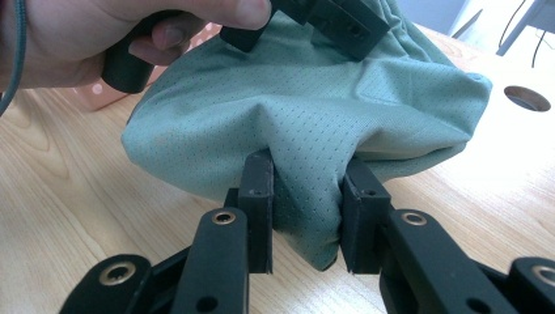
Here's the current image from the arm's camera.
Query: From the camera, how far is the surface at <105, 190> in millimeters? Return JSON.
Result: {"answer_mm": 217}
Query: nearer the camera? the surface at <251, 26> or the surface at <20, 215>
Return JSON.
Result: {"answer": "surface at <251, 26>"}
Query: In three-dimensional space, how far apart are the surface at <152, 144> and the surface at <251, 26> in millimeters? Return JSON.
Result: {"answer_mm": 62}
Query: Please tell me the depth of the surface at <89, 72> as seen from the camera. Use millimeters. Return JSON.
Result: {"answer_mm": 150}
Query: What is the distance between the camera and the surface at <464, 34> in millimeters? Return JSON.
Result: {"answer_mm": 1873}
Query: How far apart are the surface at <105, 190> and the surface at <464, 34> in real space, point to point in millimeters? Return JSON.
Result: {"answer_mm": 2308}
Query: If I drew a straight line from the surface at <333, 225> to the surface at <89, 72>, how long would it be in millimeters? Return JSON.
Result: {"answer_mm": 149}
